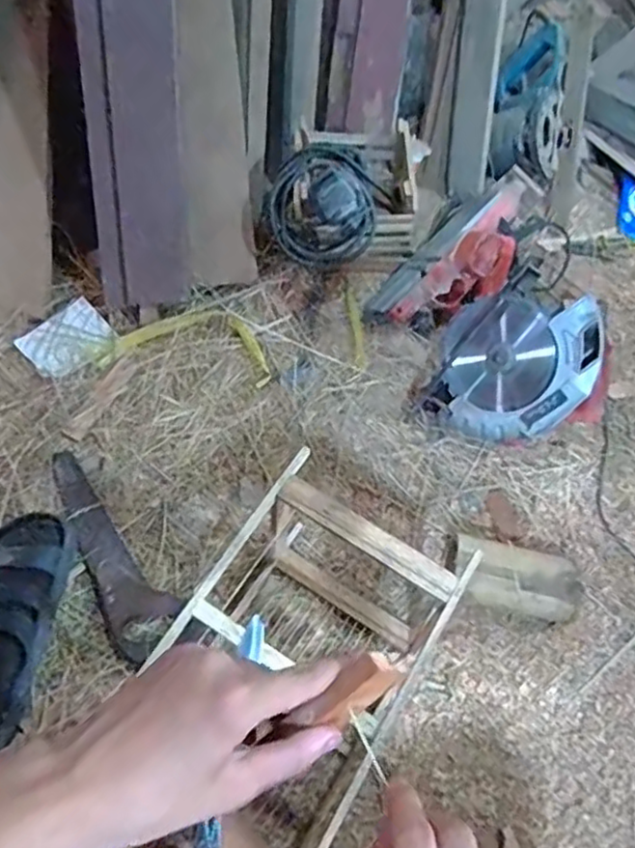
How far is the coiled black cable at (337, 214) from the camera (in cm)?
108.3
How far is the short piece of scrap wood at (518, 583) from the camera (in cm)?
87.8
